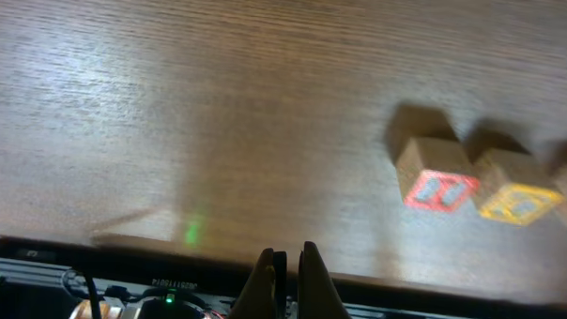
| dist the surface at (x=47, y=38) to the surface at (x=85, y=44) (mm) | 20 |
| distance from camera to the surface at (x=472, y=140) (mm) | 175 |
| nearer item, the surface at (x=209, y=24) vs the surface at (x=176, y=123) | surface at (x=209, y=24) |
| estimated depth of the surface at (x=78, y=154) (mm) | 214 |
